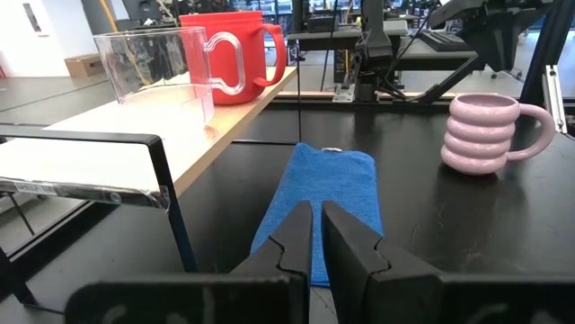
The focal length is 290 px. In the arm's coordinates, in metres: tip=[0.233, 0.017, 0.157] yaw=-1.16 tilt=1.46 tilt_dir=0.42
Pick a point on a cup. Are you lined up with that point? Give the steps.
Cup: at (154, 58)
Spot straight below the gripper: below the image
Offset right in the image ≈ -0.094 m
Offset up in the image ≈ 0.104 m
Image right, in the arm's axes = (cos(yaw), sin(yaw)) = (cos(-1.16), sin(-1.16)) = (0.399, -0.917)
Image up, in the arm's axes = (-sin(yaw), cos(yaw)) = (0.917, 0.399)
Move = offset right × image right + offset up × image up = -0.094 × (0.399, -0.917) + 0.104 × (0.917, 0.399) = (0.058, 0.128) m
Target = tip + move = (0.233, 0.017) + (0.058, 0.128) = (0.291, 0.145) m
Length of the move = √(0.058² + 0.128²) = 0.141 m
Lined up (within 0.02 m)? 0.141 ≥ 0.02, so no
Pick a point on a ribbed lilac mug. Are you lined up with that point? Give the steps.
Ribbed lilac mug: at (476, 153)
Spot straight below the gripper: below the image
Offset right in the image ≈ 0.251 m
Offset up in the image ≈ 0.289 m
Image right, in the arm's axes = (cos(yaw), sin(yaw)) = (cos(-1.16), sin(-1.16)) = (0.399, -0.917)
Image up, in the arm's axes = (-sin(yaw), cos(yaw)) = (0.917, 0.399)
Move = offset right × image right + offset up × image up = 0.251 × (0.399, -0.917) + 0.289 × (0.917, 0.399) = (0.365, -0.115) m
Target = tip + move = (0.233, 0.017) + (0.365, -0.115) = (0.598, -0.098) m
Length of the move = √(0.365² + (-0.115)²) = 0.383 m
Lined up (within 0.02 m)? 0.383 ≥ 0.02, so no
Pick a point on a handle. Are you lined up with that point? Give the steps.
Handle: at (532, 111)
Spot straight below the gripper: below the image
Offset right in the image ≈ 0.324 m
Offset up in the image ≈ 0.304 m
Image right, in the arm's axes = (cos(yaw), sin(yaw)) = (cos(-1.16), sin(-1.16)) = (0.399, -0.917)
Image up, in the arm's axes = (-sin(yaw), cos(yaw)) = (0.917, 0.399)
Move = offset right × image right + offset up × image up = 0.324 × (0.399, -0.917) + 0.304 × (0.917, 0.399) = (0.408, -0.176) m
Target = tip + move = (0.233, 0.017) + (0.408, -0.176) = (0.641, -0.159) m
Length of the move = √(0.408² + (-0.176)²) = 0.444 m
Lined up (within 0.02 m)? 0.444 ≥ 0.02, so no
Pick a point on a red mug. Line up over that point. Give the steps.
Red mug: at (243, 23)
Spot straight below the gripper: below the image
Offset right in the image ≈ -0.055 m
Offset up in the image ≈ 0.228 m
Image right, in the arm's axes = (cos(yaw), sin(yaw)) = (cos(-1.16), sin(-1.16)) = (0.399, -0.917)
Image up, in the arm's axes = (-sin(yaw), cos(yaw)) = (0.917, 0.399)
Move = offset right × image right + offset up × image up = -0.055 × (0.399, -0.917) + 0.228 × (0.917, 0.399) = (0.187, 0.141) m
Target = tip + move = (0.233, 0.017) + (0.187, 0.141) = (0.420, 0.158) m
Length of the move = √(0.187² + 0.141²) = 0.234 m
Lined up to begin with (within 0.02 m)? 0.234 ≥ 0.02, so no
